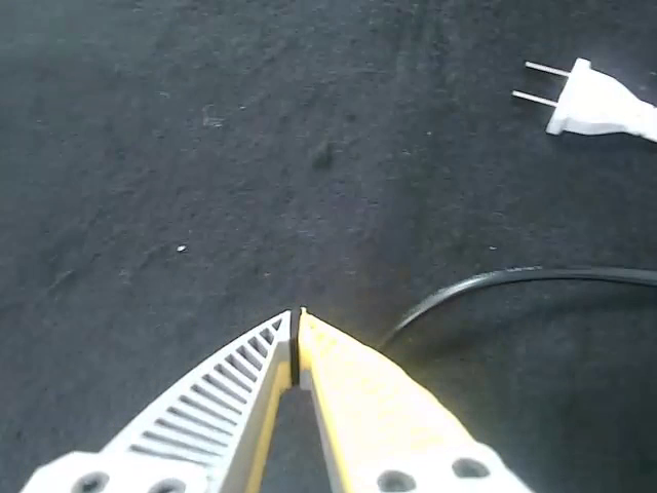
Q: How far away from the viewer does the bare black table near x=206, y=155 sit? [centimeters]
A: about 18.6 centimeters
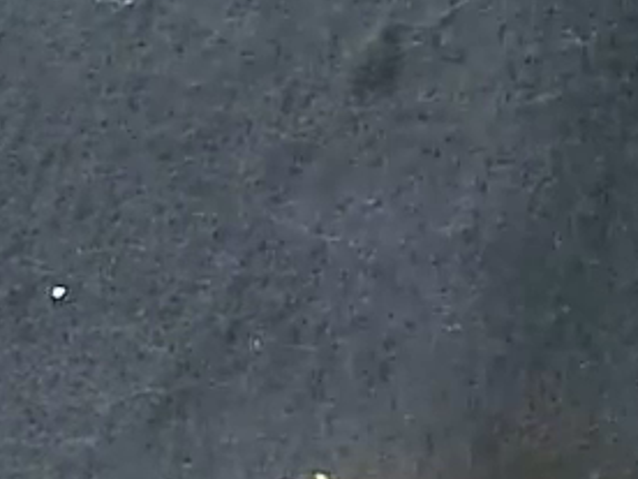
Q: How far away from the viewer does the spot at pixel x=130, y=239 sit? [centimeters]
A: about 17.3 centimeters
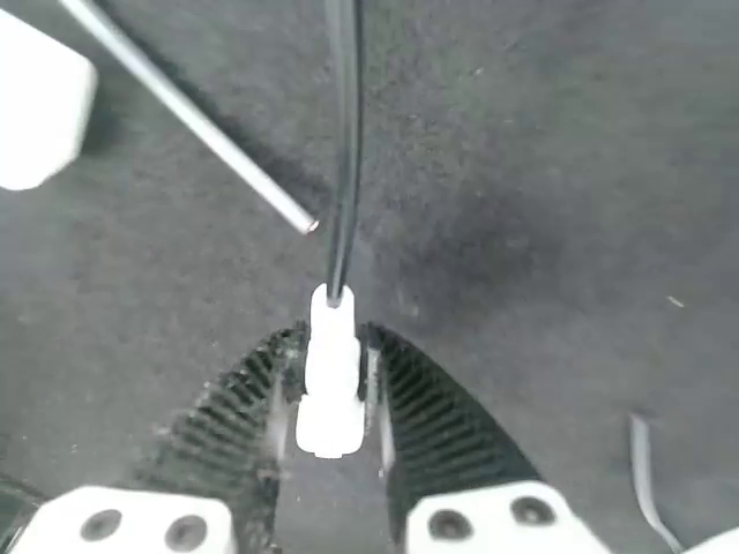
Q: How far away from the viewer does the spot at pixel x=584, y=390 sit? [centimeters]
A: about 16.9 centimeters
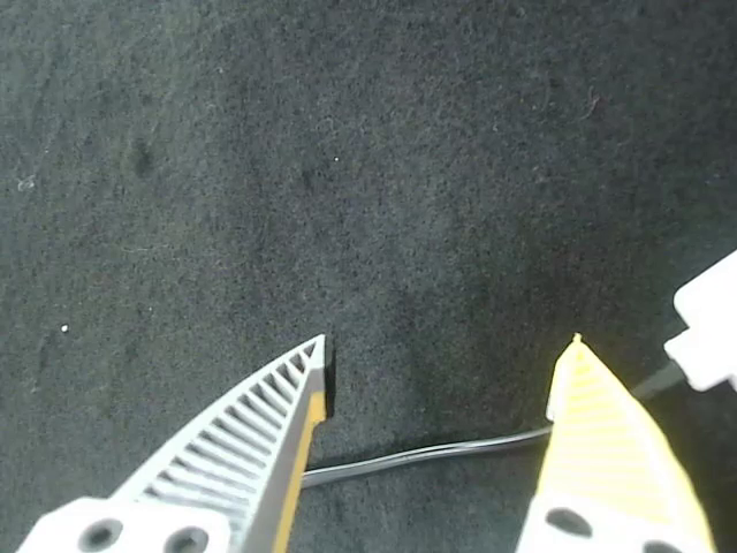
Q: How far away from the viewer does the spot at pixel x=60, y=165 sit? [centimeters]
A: about 18.2 centimeters
